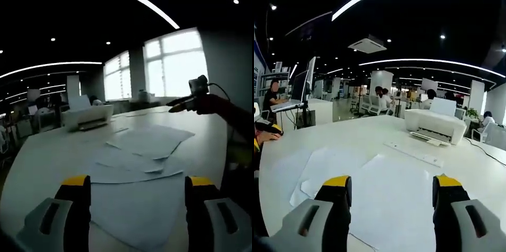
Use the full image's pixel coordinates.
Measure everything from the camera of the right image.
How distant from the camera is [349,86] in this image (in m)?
4.968

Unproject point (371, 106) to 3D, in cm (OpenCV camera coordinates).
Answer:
(-27.8, -60.4, 345.3)

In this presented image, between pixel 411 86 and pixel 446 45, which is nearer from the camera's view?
pixel 446 45

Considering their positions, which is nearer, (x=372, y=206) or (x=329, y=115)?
(x=372, y=206)

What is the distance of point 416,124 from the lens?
732 mm

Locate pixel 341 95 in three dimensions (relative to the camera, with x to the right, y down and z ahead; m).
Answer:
(-1.909, -1.466, 5.044)

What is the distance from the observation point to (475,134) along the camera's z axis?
1.822 meters

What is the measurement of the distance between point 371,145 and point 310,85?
10.915 feet

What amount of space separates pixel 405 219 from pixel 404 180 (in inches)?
5.20

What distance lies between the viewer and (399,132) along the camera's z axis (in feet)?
2.362

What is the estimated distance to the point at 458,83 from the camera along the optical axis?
429.3 centimetres

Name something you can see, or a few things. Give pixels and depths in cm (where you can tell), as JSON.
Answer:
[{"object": "flat white tray", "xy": [415, 150], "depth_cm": 48.5}, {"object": "sheets", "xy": [391, 194], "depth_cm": 24.2}, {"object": "cable", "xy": [501, 162]}, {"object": "white printer", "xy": [436, 123], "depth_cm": 63.6}]

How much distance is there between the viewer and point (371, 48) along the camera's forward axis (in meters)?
2.881

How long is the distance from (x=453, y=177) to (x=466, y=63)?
13.375 ft

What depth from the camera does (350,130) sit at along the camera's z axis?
2.165 feet

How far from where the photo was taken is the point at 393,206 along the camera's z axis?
20.6 centimetres

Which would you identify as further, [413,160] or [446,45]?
[446,45]

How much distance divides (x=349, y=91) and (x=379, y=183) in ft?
17.273
